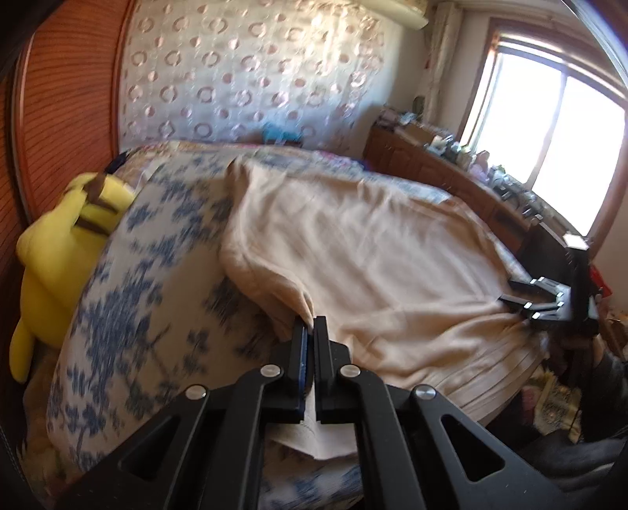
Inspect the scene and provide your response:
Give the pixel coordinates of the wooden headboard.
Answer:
(67, 98)

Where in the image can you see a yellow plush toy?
(67, 251)

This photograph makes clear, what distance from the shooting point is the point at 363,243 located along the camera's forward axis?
10.55 inches

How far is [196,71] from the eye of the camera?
1.288m

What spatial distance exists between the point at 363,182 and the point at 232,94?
1837mm

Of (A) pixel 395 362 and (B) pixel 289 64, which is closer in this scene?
(A) pixel 395 362

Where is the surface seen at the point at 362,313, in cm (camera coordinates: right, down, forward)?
(4.1, 4.3, 19.0)

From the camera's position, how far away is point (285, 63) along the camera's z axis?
148.1 centimetres

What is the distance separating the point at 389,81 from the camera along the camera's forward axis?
1797 mm

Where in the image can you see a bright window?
[550, 137]

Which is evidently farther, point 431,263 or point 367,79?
point 367,79

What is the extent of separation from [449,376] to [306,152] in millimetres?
1483

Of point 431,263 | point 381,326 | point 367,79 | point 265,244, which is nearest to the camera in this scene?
point 381,326

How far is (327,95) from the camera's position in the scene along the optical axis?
1.759 metres

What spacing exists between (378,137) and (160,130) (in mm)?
1984

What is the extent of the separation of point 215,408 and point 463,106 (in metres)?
2.404

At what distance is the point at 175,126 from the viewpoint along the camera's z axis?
1543mm

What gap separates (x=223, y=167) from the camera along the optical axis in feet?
1.173

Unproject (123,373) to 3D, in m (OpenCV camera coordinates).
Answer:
(-0.123, 0.073, 0.108)

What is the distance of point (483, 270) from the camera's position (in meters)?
0.292
